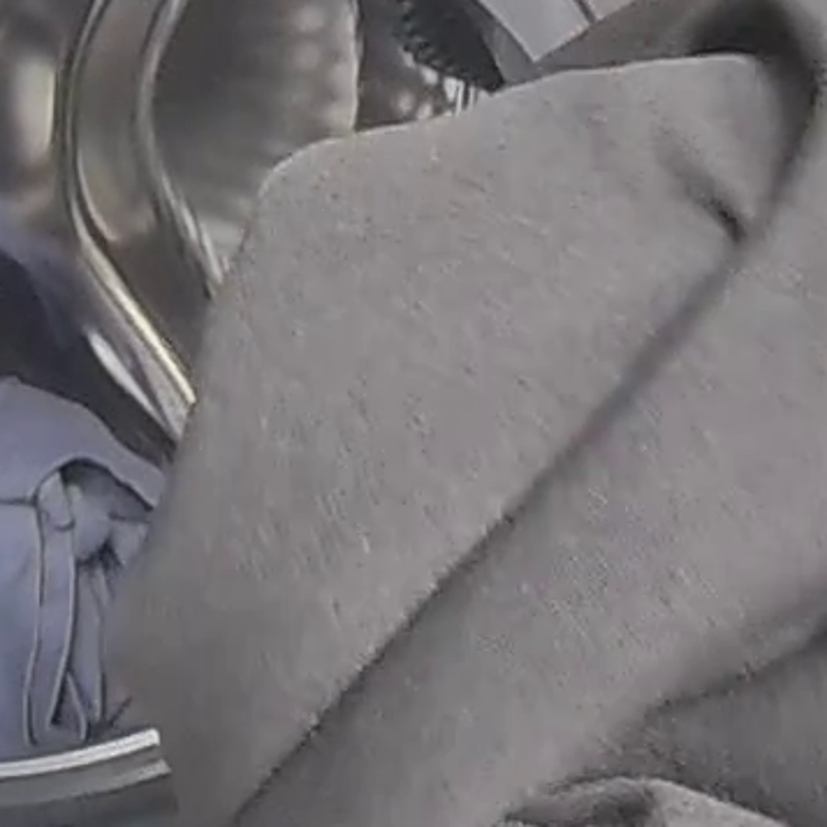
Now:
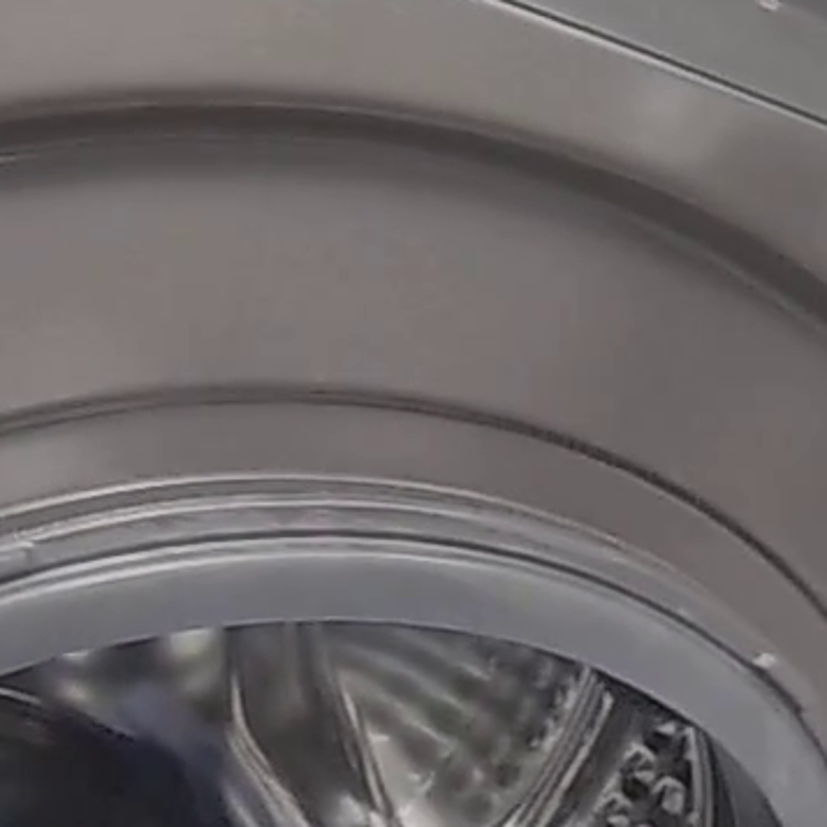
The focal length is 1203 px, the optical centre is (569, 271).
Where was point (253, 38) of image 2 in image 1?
out of view
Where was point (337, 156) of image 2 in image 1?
out of view
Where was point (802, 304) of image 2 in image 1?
out of view
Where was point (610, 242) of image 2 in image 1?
out of view
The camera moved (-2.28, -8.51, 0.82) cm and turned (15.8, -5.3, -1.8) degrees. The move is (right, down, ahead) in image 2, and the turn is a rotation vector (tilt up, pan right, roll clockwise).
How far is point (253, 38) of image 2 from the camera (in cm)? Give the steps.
In image 1: out of view, so can't triangulate
Depth by eye ≈ 18.1 cm
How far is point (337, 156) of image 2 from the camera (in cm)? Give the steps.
In image 1: out of view, so can't triangulate
Depth by eye ≈ 20.0 cm
